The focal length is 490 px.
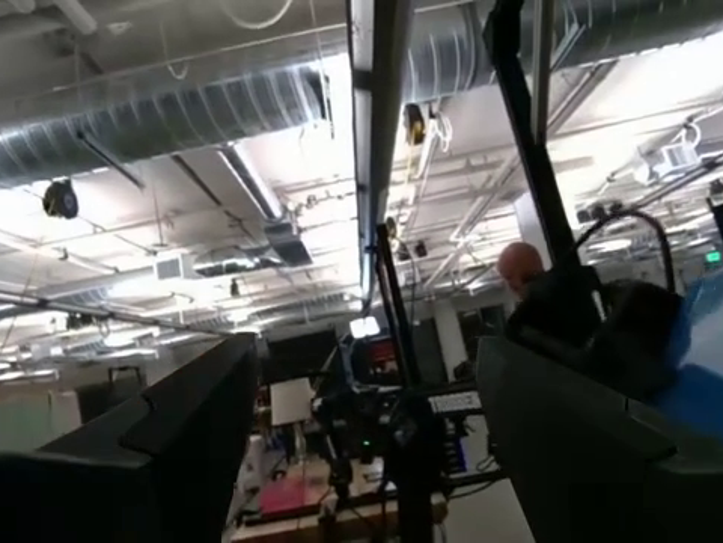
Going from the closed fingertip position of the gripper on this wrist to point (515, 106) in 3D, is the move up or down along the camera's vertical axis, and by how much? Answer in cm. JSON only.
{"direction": "up", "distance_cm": 30.1}

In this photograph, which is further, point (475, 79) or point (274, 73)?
point (475, 79)

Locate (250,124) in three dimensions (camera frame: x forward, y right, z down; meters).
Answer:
(2.305, -0.532, -0.701)

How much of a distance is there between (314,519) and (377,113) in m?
1.532

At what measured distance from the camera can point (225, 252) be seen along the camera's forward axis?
5.176 meters

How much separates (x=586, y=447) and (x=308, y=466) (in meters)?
2.583

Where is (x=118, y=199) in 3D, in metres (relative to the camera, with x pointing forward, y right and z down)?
(3.776, -1.945, -0.572)

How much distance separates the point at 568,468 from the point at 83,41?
8.713 feet

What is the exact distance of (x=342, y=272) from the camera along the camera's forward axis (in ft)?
18.909

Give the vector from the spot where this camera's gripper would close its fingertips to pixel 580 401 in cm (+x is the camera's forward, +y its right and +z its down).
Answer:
(-3.4, 3.0, 0.0)

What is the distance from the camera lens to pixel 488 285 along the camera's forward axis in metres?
5.713

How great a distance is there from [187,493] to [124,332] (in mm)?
6243

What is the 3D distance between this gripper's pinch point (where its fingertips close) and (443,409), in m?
0.570

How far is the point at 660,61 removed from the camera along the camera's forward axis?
11.847ft

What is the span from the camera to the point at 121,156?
231.1 centimetres

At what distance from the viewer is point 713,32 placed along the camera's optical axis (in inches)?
106.92

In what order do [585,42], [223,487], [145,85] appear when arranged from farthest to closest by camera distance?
[585,42] → [145,85] → [223,487]

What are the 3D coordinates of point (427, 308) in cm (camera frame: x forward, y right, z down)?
(563.7, 73.8, 42.3)

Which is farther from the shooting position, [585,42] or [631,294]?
[585,42]

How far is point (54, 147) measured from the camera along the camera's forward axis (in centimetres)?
217.2

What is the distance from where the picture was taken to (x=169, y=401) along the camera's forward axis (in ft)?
0.228

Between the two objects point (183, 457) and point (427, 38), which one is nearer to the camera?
point (183, 457)

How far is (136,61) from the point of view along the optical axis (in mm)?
2305

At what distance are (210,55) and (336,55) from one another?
57.5 cm

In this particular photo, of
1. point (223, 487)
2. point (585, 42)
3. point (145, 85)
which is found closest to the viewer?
point (223, 487)

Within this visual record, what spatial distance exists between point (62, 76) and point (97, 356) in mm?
4129

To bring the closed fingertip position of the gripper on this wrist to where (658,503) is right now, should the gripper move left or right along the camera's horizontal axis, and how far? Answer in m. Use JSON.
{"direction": "right", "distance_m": 0.032}
